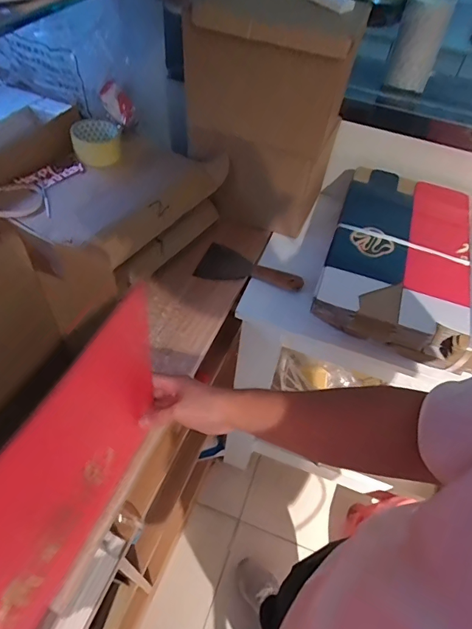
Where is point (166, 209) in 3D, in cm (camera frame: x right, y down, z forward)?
(-11.8, -17.8, 70.2)

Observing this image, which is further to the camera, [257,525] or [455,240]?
[257,525]

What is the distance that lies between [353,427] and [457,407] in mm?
113

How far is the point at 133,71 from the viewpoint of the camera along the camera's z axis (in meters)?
0.79

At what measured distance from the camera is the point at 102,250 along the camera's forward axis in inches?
24.47

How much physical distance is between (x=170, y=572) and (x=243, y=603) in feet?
0.70

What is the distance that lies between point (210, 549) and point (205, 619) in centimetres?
16.1

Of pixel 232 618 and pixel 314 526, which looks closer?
pixel 232 618

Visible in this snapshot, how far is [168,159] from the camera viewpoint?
2.638 feet

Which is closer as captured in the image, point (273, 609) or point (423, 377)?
point (423, 377)

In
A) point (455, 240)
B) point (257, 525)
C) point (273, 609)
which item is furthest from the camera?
point (257, 525)

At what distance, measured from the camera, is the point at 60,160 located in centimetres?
72.2

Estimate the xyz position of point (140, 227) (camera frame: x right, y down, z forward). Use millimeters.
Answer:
(-152, -138, 659)

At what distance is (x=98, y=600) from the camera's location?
0.60 metres

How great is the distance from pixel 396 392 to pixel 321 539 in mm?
1048

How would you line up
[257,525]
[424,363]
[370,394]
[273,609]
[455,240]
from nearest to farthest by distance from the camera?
[370,394] < [424,363] < [455,240] < [273,609] < [257,525]

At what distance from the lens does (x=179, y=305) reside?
71.4 centimetres

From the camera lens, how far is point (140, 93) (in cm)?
85.4

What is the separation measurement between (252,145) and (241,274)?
0.22 metres

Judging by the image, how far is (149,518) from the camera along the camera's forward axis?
1146 millimetres

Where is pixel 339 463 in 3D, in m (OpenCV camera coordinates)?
(0.105, 0.151, 0.422)

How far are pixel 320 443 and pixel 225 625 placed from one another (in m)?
0.96

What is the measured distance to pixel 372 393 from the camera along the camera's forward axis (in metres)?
0.42
